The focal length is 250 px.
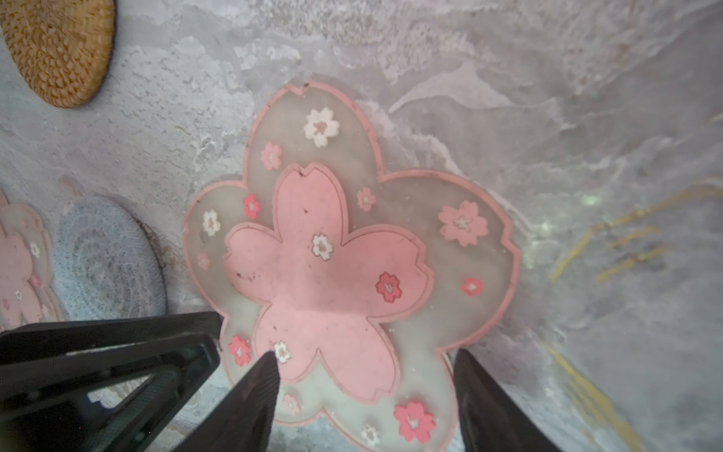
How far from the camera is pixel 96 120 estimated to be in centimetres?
15.1

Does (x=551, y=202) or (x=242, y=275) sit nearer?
(x=551, y=202)

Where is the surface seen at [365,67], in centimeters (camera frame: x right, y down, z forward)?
(0.1, -5.3, 9.3)

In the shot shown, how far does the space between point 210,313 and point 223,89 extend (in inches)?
4.09

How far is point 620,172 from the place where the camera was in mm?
73

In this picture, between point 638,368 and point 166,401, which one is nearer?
point 638,368

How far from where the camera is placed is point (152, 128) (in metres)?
0.135

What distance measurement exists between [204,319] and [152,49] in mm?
130

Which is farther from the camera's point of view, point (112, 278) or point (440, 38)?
point (112, 278)

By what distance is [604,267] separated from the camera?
77 mm

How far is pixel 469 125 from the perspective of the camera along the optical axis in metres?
0.084

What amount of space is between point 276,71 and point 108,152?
0.416 feet

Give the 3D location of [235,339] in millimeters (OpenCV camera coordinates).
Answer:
(-69, 60, 136)

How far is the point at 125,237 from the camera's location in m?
0.147

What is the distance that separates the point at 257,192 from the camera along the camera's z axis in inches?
4.63

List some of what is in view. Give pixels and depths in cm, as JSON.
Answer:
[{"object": "blue crocheted coaster", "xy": [106, 258], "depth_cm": 15.8}, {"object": "pink flower coaster", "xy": [332, 266], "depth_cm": 10.8}]

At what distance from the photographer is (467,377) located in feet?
0.263
